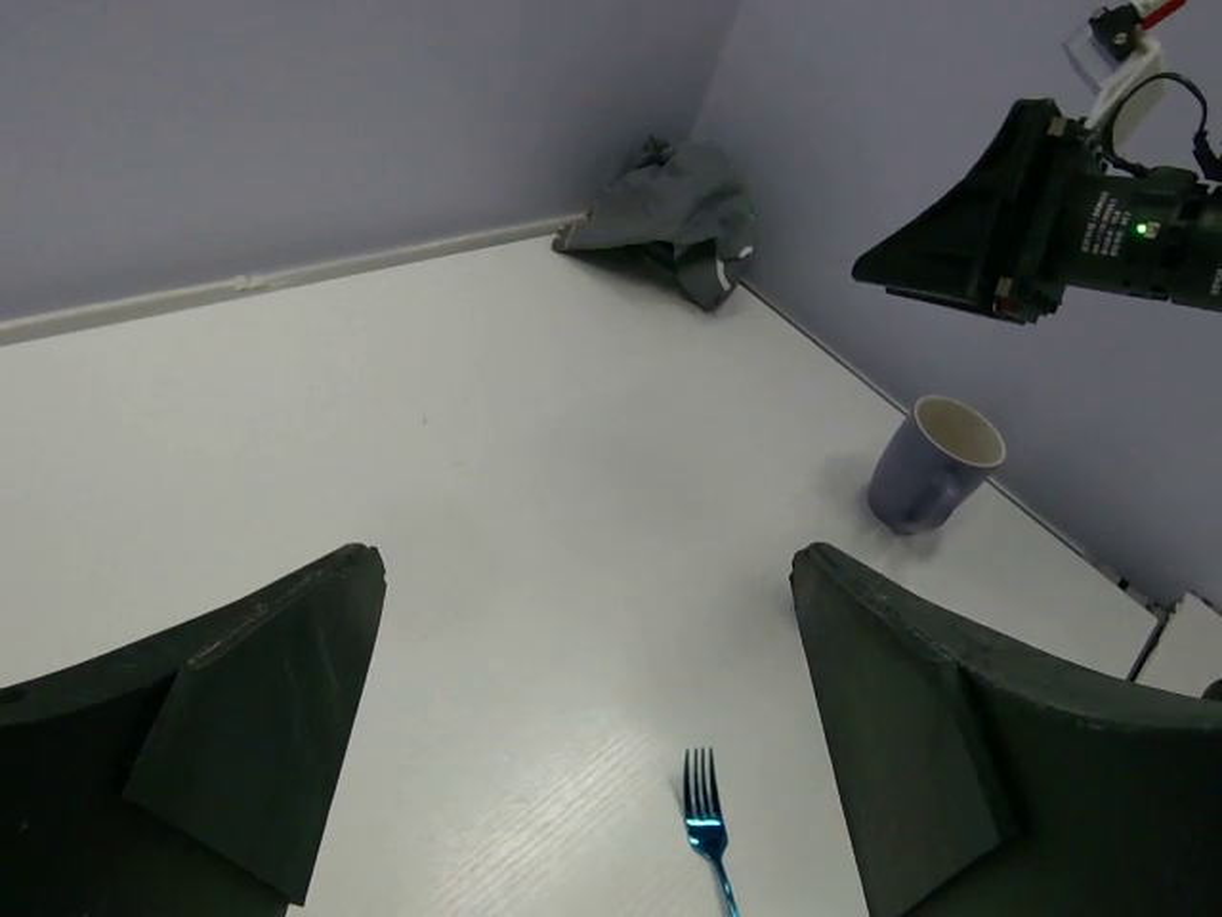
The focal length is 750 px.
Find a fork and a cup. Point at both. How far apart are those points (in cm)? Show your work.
Fork: at (711, 833), depth ≈ 43.1 cm
Cup: at (932, 463), depth ≈ 59.3 cm
Difference in the image plane ≈ 29.2 cm
Depth difference = 59.3 - 43.1 = 16.2 cm
Distance = √(difference in the image plane² + depth difference²) = √(29.2² + 16.2²) = 33.4 cm
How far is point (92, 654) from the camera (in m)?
0.399
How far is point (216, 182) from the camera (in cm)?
58.2
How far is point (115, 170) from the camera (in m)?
0.528
